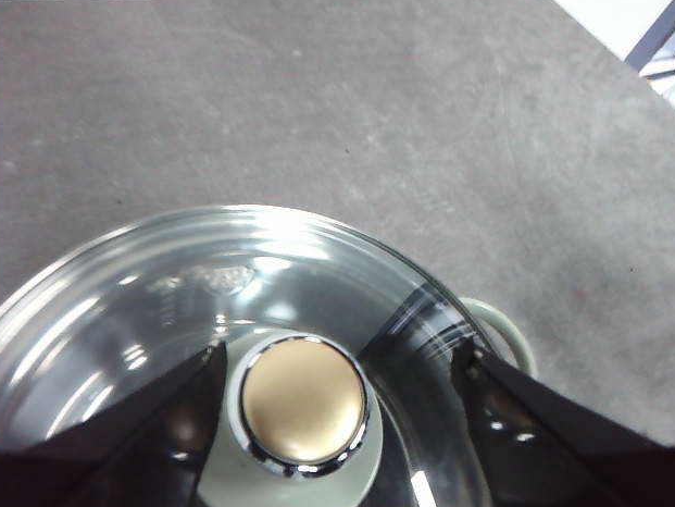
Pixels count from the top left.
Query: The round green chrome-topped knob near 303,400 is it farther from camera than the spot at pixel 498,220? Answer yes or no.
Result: no
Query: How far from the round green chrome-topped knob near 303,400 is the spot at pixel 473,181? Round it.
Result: 0.44 metres
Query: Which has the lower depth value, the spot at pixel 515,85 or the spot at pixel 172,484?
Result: the spot at pixel 172,484
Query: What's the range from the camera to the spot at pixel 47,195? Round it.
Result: 0.39 metres
